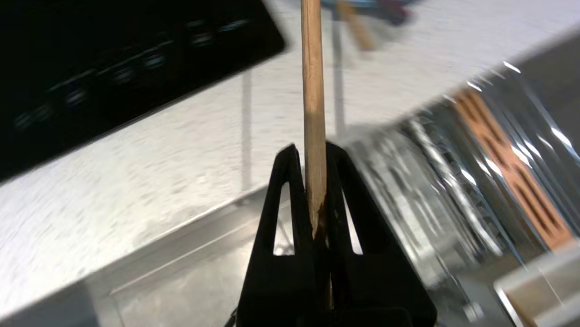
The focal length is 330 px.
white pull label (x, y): not in view
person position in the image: can't see any person
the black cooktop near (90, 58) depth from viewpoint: 0.293 meters
